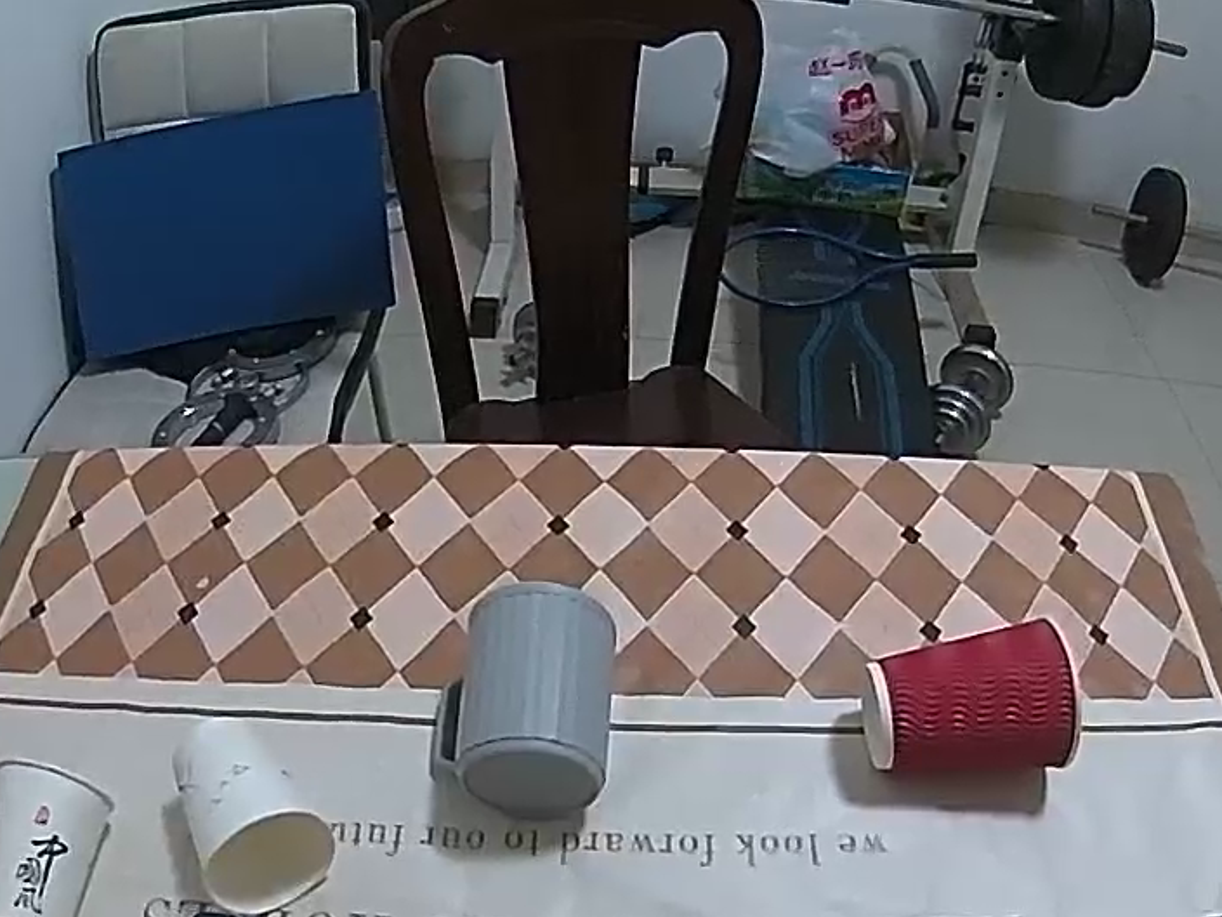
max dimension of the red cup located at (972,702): 4.8 inches.
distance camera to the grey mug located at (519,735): 20.8 inches.
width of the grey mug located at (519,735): 3.7 inches.
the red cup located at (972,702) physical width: 2.9 inches.
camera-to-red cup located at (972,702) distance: 22.8 inches.
